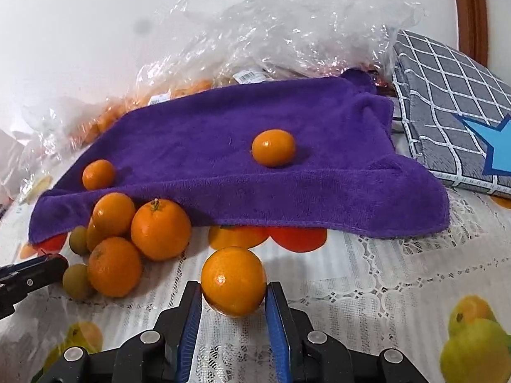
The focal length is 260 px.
Width across the single orange, please. (Unit: m) Answer: 0.029 meters
What's the depth of the single orange in this frame, in m? Answer: 0.104 meters
